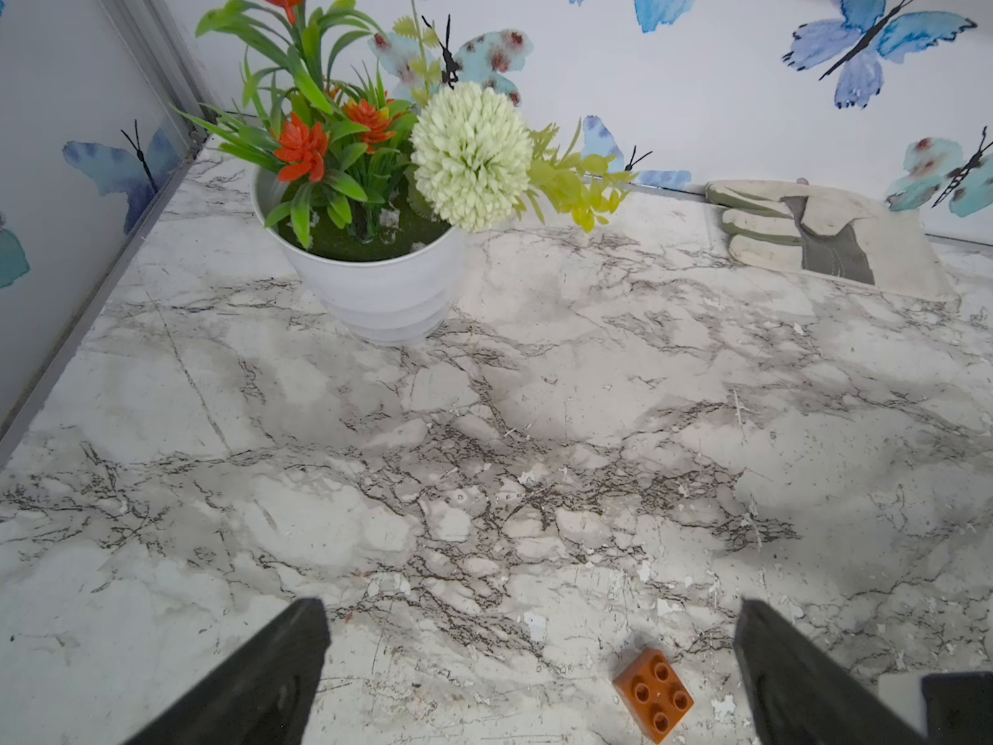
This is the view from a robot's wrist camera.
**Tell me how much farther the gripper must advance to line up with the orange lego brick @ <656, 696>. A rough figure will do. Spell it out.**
seven centimetres

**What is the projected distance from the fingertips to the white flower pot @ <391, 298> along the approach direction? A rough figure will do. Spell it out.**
nineteen centimetres

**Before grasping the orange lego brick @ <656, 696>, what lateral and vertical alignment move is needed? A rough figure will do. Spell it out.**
eight centimetres to the right and seventeen centimetres down

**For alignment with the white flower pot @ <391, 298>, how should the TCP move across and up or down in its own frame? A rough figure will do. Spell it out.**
eight centimetres to the left and one centimetre up

